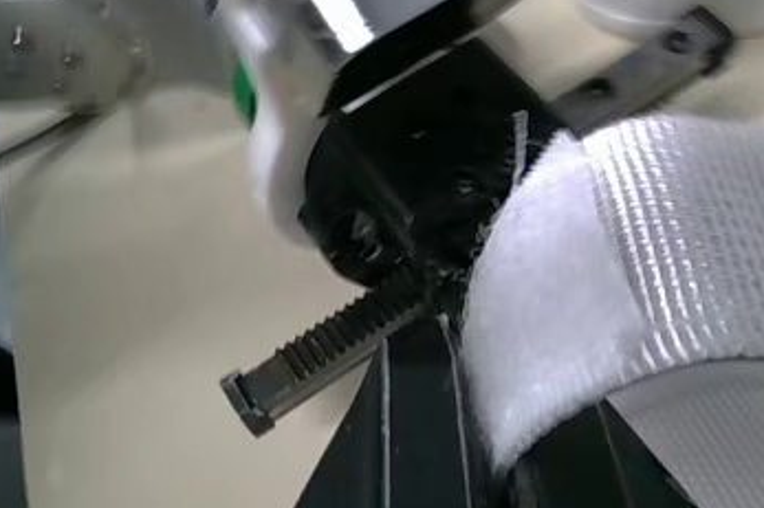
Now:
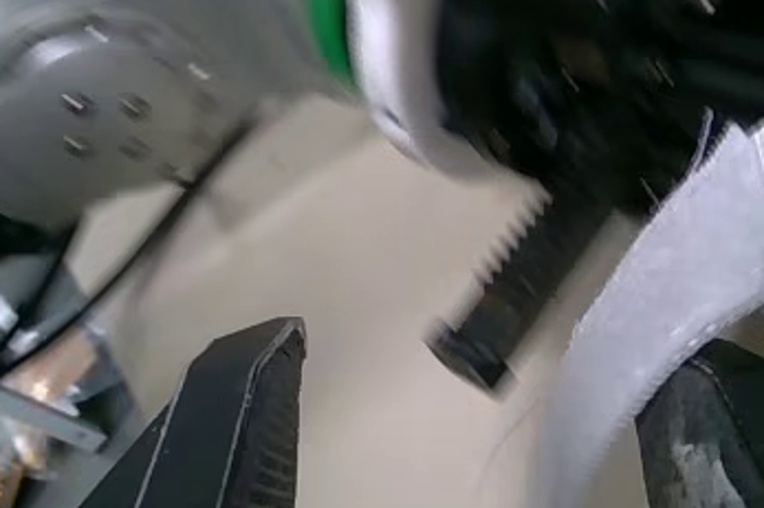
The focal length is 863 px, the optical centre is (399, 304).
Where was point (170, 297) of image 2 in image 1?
[67, 184]
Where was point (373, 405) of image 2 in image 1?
[190, 371]
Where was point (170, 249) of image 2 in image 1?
[83, 137]
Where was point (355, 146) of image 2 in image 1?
hidden
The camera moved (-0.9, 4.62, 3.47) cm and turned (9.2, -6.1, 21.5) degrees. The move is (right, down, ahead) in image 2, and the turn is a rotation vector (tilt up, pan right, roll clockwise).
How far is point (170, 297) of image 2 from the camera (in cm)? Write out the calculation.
Same point in image 1: (67, 184)
Lens distortion: small
Corrected for the turn = (67, 184) rotated by (-9.2, 6.1, -21.5) degrees = (172, 431)
Shift in y = 431 − 297 = 134 px
Pixels from centre = 431 − 304 = 127 px
Depth = (focal length × move down − pixels from centre × move ahead) / shift = (863 × 4.62 − 127 × 3.47) / 134 = (3987.06 − 440.69) / 134 = 3546.37 / 134 = 26.5 cm
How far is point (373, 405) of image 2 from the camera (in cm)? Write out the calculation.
Same point in image 1: (190, 371)
Lens distortion: small
Corrected for the turn = (190, 371) rotated by (-9.2, 6.1, -21.5) degrees = (344, 565)
Shift in y = 565 − 405 = 160 px
Pixels from centre = 565 − 304 = 261 px
Depth = (focal length × move down − pixels from centre × move ahead) / shift = (863 × 4.62 − 261 × 3.47) / 160 = (3987.06 − 905.67) / 160 = 3081.39 / 160 = 19.3 cm
